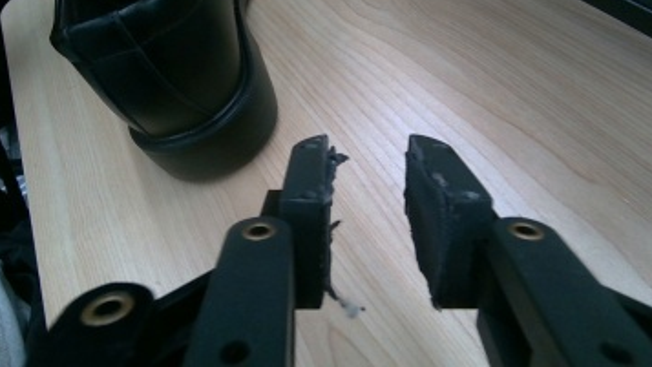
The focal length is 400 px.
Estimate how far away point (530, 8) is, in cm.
22.4
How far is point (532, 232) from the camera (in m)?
0.070
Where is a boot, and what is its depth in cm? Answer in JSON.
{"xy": [150, 33], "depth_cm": 16.1}
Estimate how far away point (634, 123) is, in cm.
17.7
